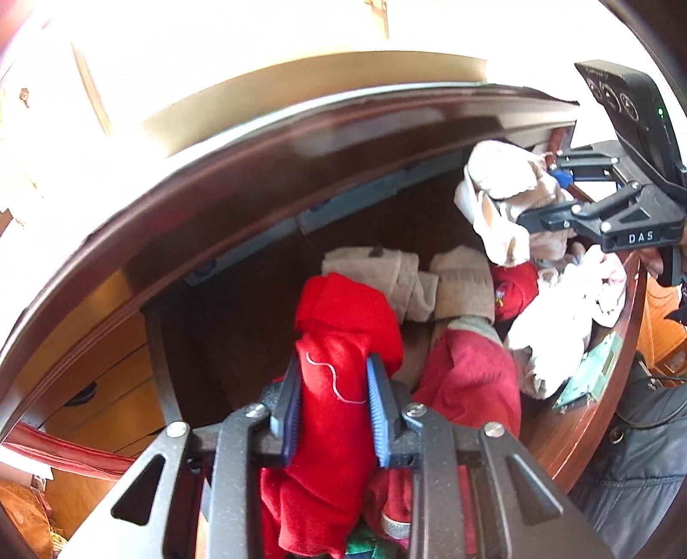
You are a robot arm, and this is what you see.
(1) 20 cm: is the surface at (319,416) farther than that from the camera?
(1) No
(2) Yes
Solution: (1)
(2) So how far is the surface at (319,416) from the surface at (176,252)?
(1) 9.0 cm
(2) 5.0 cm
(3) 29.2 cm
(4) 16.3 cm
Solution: (1)
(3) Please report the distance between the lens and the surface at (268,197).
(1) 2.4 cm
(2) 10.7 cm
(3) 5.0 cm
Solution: (2)
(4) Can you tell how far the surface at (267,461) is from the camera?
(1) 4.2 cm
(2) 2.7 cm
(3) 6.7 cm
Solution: (3)
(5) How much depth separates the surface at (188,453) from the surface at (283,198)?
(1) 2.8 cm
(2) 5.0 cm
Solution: (2)
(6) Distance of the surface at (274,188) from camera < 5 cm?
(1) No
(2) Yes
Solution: (1)
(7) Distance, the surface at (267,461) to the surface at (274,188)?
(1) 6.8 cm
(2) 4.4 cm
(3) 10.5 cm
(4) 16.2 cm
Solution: (3)
